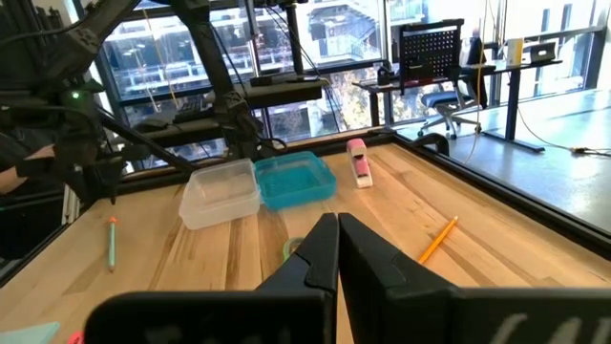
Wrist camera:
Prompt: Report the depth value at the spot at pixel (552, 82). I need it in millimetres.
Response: It's 3875 millimetres away.

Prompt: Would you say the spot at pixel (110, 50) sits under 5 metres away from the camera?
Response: yes

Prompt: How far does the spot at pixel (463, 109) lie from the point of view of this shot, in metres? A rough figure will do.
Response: Looks like 3.37 metres.

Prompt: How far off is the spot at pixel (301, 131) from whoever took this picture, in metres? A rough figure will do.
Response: Roughly 3.37 metres from the viewpoint.

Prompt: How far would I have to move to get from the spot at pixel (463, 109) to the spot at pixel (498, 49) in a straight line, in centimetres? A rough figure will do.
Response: Looks like 65 centimetres.

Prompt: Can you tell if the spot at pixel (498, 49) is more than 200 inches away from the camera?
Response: no

